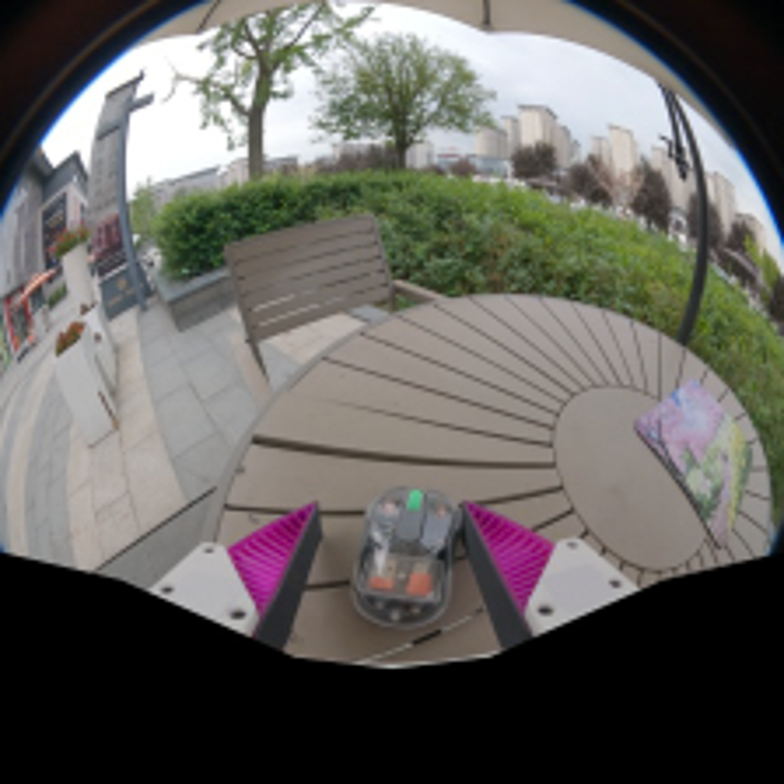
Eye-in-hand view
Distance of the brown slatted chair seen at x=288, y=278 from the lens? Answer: 79.9 centimetres
